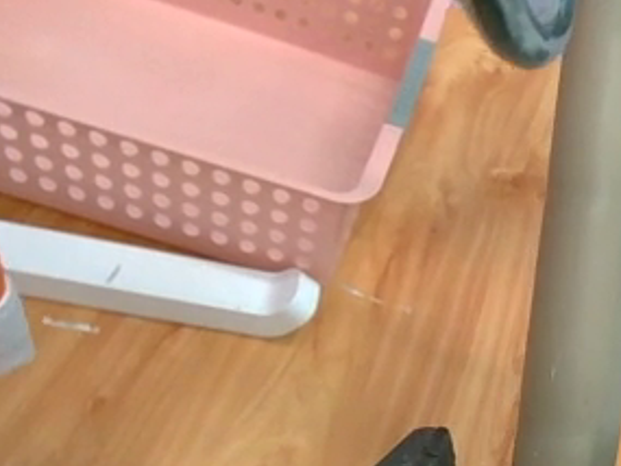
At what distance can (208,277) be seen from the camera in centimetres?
50.3

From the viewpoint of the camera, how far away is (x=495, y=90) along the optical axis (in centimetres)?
66.9

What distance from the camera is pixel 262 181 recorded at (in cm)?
47.1

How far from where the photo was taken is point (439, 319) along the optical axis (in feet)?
1.734

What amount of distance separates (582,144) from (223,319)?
1.331ft

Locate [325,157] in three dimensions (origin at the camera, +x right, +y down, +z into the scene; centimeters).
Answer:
(1.2, -4.6, 60.1)

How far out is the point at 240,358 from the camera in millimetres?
500

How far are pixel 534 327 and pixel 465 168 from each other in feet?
1.679

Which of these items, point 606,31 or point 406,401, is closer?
point 606,31

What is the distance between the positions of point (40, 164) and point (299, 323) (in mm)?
148

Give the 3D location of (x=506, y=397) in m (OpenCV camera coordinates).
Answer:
(0.105, 0.088, 0.498)

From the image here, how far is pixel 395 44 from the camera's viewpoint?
25.03 inches

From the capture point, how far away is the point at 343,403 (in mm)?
486

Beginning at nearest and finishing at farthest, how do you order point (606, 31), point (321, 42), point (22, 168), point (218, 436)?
point (606, 31), point (218, 436), point (22, 168), point (321, 42)

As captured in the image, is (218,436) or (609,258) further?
(218,436)

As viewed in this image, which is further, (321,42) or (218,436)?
(321,42)

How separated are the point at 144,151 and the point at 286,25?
0.205 m

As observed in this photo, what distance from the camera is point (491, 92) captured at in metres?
0.666

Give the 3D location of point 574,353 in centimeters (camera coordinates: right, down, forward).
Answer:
(3.0, 1.4, 10.5)

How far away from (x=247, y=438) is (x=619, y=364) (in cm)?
37.7

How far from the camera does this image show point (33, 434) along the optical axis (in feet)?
1.514

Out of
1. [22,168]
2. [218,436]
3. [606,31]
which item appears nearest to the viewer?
[606,31]

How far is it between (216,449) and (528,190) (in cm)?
26.8
